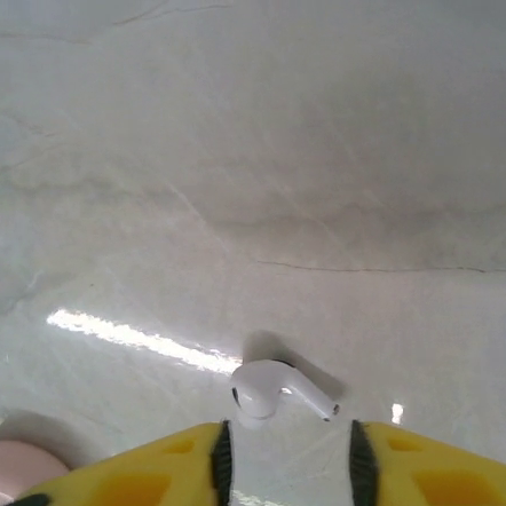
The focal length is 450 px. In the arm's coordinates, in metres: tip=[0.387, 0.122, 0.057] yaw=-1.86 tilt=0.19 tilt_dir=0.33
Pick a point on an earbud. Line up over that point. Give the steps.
Earbud: at (259, 380)
Going straight down, the gripper lands at: (306, 346)
Offset right in the image ≈ -0.014 m
Offset up in the image ≈ -0.007 m
Image right, in the arm's axes = (cos(yaw), sin(yaw)) = (cos(-1.86), sin(-1.86)) = (-0.285, -0.958)
Image up, in the arm's axes = (-sin(yaw), cos(yaw)) = (0.958, -0.285)
Move = offset right × image right + offset up × image up = -0.014 × (-0.285, -0.958) + (-0.007) × (0.958, -0.285) = (-0.003, 0.015) m
New position = tip + move = (0.387, 0.122) + (-0.003, 0.015) = (0.384, 0.137) m
Distance to move = √((-0.003)² + 0.015²) = 0.015 m
Lined up before the move (within 0.02 m)? 0.015 < 0.02, so yes
